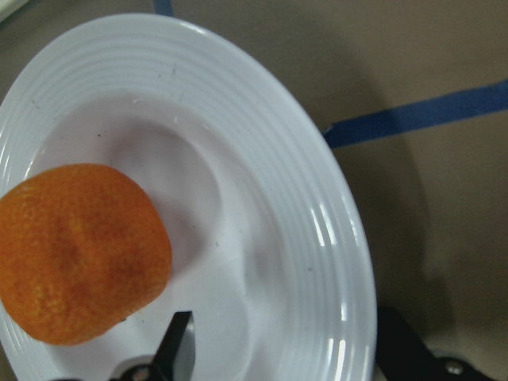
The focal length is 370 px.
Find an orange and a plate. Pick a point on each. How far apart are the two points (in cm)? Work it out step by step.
Orange: at (85, 248), depth ≈ 13.5 cm
Plate: at (147, 95), depth ≈ 15.3 cm
Offset across the image ≈ 6.3 cm
Depth offset = 15.3 - 13.5 = 1.8 cm
Straight-line distance = √(offset across the image² + depth offset²) = √(6.3² + 1.8²) = 6.6 cm
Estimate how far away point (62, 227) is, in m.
0.135
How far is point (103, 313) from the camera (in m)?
0.139
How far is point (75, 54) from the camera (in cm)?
16.2
